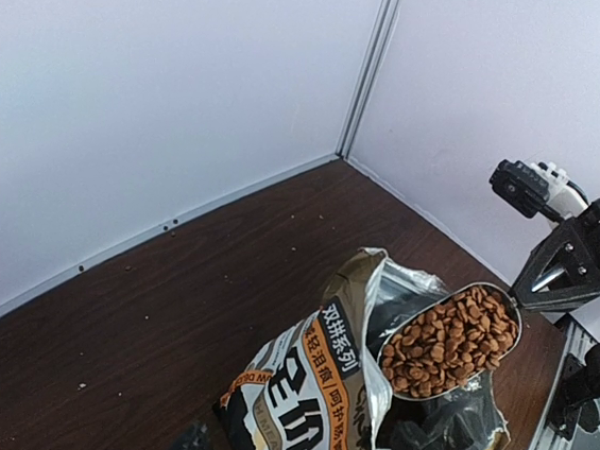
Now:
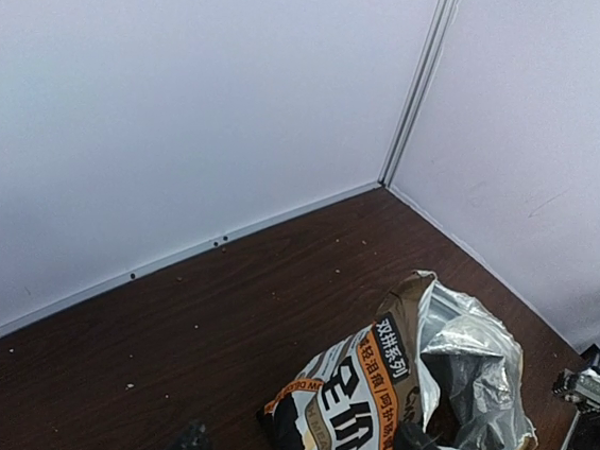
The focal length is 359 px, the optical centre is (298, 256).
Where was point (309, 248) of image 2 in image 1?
[263, 227]
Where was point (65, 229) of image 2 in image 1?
[5, 226]
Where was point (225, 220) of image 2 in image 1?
[176, 203]
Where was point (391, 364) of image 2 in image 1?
[339, 356]
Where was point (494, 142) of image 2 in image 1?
[455, 109]
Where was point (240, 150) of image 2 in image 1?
[184, 127]
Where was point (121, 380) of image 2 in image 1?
[73, 380]
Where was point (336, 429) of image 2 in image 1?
[285, 428]
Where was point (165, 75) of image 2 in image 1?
[96, 54]
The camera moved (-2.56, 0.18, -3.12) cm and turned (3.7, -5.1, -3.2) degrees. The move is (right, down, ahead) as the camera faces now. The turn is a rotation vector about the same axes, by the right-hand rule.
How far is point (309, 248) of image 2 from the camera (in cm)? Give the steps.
Same point in image 1: (263, 227)
Lens distortion: small
Corrected for the turn = (263, 227) rotated by (-3.7, 5.1, 3.2) degrees = (296, 249)
Disparity in x = 296 − 309 = -13 px
Pixels from centre = 296 − 298 = -2 px
Depth = (focal length × move right − pixels from centre × move ahead) / disparity = (359 × (-2.56) − (-2) × (-3.12)) / (-13) = (-919.04 − 6.24) / (-13) = -925.28 / (-13) = 71.2 cm
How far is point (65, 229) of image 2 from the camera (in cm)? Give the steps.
Same point in image 1: (5, 226)
Lens distortion: too large to triangulate
Depth ≈ 45.3 cm
